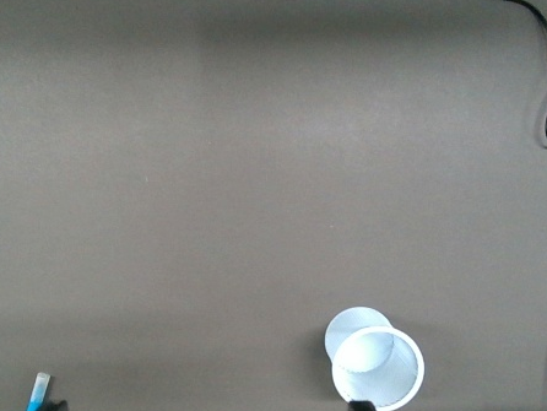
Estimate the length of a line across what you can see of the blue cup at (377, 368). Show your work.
Real size ≈ 11.8 cm
Edges: (328, 329), (413, 397)
Size in the image = √((413 - 328)² + (397 - 329)²) = 109 px
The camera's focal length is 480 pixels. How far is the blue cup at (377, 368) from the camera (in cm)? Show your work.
Depth = focal length · real size / size in the image = 480 · 11.8 / 109 = 52.0 cm
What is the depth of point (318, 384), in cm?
57.5
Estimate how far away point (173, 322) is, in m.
0.573
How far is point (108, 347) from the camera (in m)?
0.583
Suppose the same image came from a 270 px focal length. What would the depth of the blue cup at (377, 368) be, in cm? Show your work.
Depth = focal length · real size / size in the image = 270 · 11.8 / 109 = 29.2 cm
